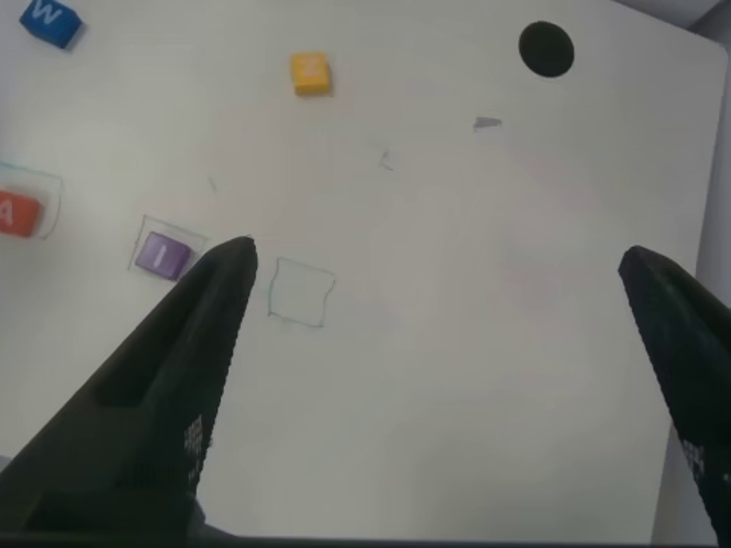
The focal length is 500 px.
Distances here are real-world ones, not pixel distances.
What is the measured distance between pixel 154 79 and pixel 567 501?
20.04 inches

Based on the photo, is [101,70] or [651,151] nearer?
[101,70]

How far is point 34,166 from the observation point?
40.9cm

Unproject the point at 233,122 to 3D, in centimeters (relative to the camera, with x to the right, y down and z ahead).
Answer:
(-11.2, -13.0, 43.3)

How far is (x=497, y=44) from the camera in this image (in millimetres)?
474

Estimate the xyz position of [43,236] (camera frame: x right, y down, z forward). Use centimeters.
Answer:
(-25.1, -2.9, 40.3)

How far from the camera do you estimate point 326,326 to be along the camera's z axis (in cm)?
41.9

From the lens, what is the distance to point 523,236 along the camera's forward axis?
0.450 m

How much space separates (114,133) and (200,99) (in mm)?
74

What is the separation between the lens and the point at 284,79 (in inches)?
17.46

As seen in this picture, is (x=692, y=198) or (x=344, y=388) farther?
(x=692, y=198)

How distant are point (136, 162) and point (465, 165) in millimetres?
282

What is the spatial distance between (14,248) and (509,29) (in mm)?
475

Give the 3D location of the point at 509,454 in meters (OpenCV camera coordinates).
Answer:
(0.126, 0.157, 0.420)

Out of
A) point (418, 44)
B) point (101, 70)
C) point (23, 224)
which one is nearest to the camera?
point (23, 224)

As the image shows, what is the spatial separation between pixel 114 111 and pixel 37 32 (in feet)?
0.263

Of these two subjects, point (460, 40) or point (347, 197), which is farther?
point (460, 40)

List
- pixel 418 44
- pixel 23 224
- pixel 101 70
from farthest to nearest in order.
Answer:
pixel 418 44
pixel 101 70
pixel 23 224

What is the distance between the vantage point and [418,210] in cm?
44.2

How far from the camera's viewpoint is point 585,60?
48.3 cm

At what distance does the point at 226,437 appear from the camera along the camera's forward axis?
398 millimetres

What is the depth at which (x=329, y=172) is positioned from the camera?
0.437 meters

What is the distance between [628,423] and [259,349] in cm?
33.7
